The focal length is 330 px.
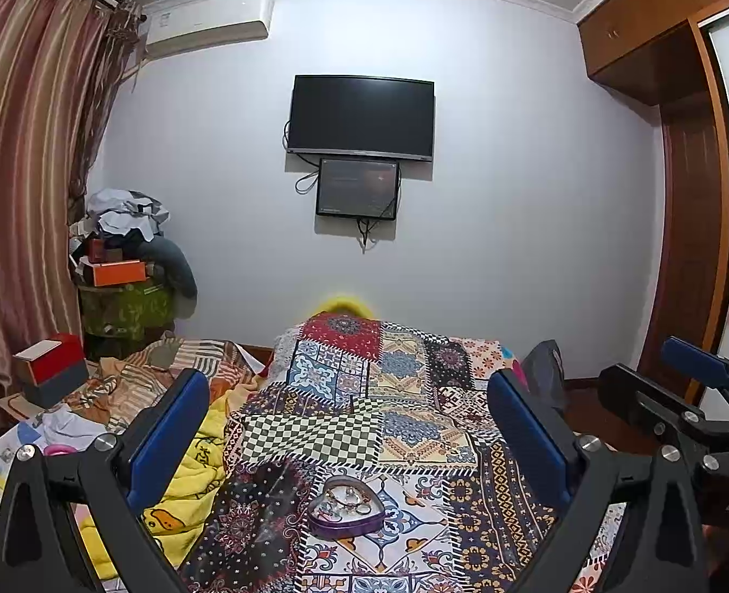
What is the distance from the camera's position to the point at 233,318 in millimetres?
1773

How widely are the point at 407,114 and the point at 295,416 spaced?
1451 mm

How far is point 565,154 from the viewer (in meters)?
1.533

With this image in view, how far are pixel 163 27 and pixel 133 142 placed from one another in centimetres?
78.4

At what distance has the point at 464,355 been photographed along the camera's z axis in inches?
39.22

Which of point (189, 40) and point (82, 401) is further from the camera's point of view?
point (189, 40)

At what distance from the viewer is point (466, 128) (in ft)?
5.007

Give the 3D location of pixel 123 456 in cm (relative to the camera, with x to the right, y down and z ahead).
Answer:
(-6.3, 4.4, 6.4)

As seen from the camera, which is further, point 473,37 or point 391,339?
point 473,37

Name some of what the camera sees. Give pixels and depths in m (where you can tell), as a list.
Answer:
- patchwork bedspread [402, 416]: 0.626 m
- TV [361, 116]: 1.464 m
- wardrobe [689, 198]
- purple heart-shaped jewelry box [348, 508]: 0.374 m
- yellow blanket [185, 481]: 0.447 m

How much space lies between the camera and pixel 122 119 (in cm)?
150.0

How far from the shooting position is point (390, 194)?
1.542 m

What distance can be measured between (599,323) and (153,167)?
9.588 ft

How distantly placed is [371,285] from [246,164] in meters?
0.927

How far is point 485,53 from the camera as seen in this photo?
1.416 m

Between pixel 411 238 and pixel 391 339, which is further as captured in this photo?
pixel 411 238

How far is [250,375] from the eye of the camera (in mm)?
1113

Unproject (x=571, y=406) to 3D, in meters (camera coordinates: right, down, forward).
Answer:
(1.250, 0.679, 1.656)
